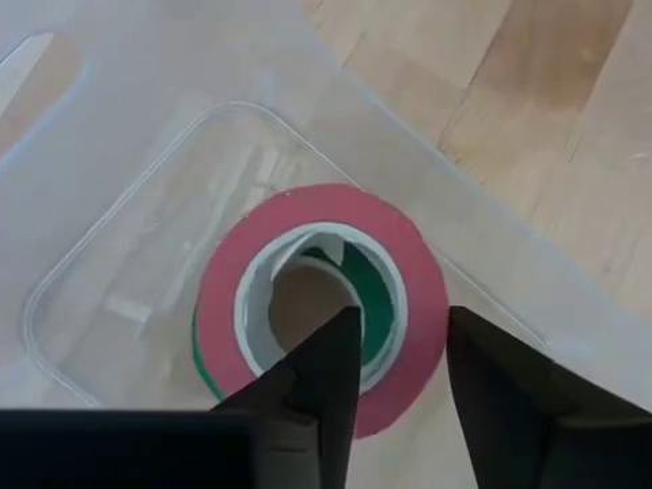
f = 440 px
How much do I need to move up or down, in my own frame, to center the gripper on the red tape roll at pixel (264,258)?
=> The up/down move of the end effector in its own frame that lines it up with the red tape roll at pixel (264,258) is 16 mm up.
How big is the sideways gap from the hand to the red tape roll at pixel (264,258), and which way?
=> Centering the tool tip on the red tape roll at pixel (264,258) calls for a sideways translation of 34 mm to the left.
